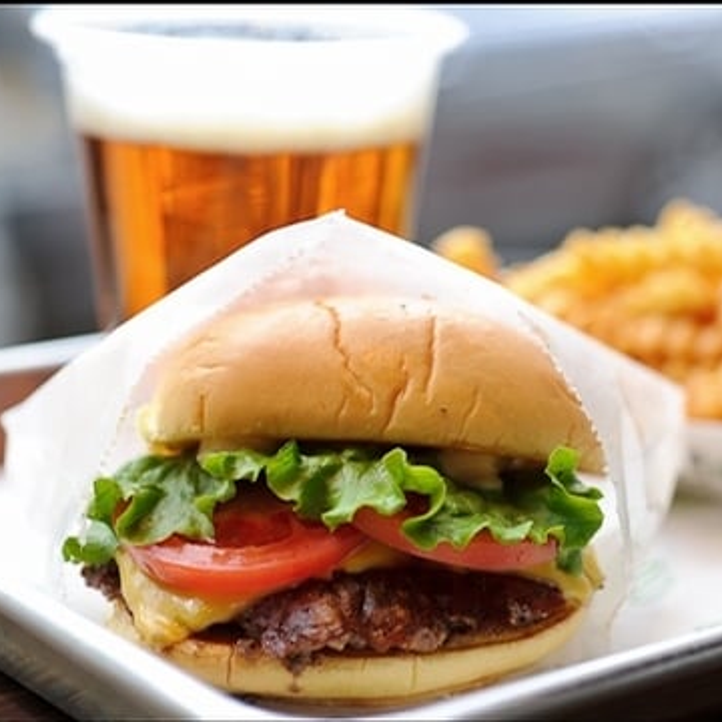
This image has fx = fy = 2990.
Could you tell me the width of the burger paper wrapper at 335,265?
~14.8 cm
For a 16 cm opening, is the hamburger at 351,502 narrow enough? (Y/N)
Y
real length of the beef patty at 384,610?
~9.8 cm
What does the bottom bun at 359,668 measure lengthwise?
~9.0 cm
The hamburger at 351,502 and the melted cheese slice at 199,610: distance?
~3.9 cm
